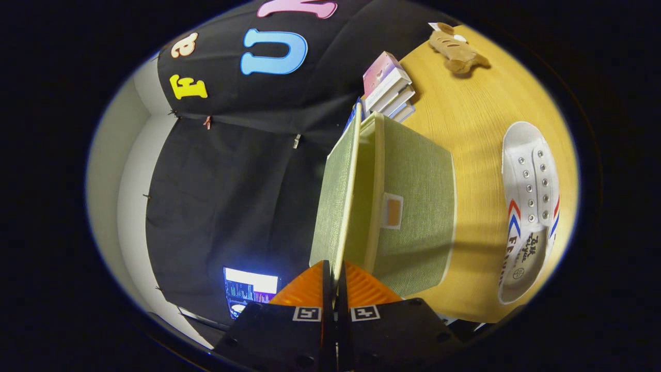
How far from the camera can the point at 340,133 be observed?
1077mm

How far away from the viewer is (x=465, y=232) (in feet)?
0.65

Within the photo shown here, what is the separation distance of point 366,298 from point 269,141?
113.9 cm

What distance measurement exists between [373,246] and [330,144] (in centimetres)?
107.0

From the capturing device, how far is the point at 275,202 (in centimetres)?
98.6

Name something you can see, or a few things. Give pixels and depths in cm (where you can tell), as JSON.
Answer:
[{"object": "brown plush toy", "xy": [457, 49]}, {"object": "lit screen", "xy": [250, 289], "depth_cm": 75.9}, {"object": "wooden table", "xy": [475, 113]}, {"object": "white lace-less canvas shoe", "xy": [529, 207]}, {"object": "green fabric storage box", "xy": [415, 207], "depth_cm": 18.4}]

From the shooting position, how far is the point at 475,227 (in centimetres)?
18.3

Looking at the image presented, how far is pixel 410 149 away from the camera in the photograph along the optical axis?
0.19 meters

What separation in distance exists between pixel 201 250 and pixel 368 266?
1.17 m

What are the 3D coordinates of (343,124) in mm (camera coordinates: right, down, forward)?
(49, -515, 1031)

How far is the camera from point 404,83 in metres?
0.28

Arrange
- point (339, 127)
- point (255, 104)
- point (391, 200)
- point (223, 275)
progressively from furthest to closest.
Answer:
point (339, 127) → point (255, 104) → point (223, 275) → point (391, 200)

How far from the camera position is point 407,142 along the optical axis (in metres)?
0.19

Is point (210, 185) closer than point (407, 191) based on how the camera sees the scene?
No

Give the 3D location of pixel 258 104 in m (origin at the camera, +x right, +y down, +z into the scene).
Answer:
(-0.465, -0.615, 0.820)

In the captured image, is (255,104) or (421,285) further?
(255,104)

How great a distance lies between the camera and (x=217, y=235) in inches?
33.32

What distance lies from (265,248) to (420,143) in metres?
1.02
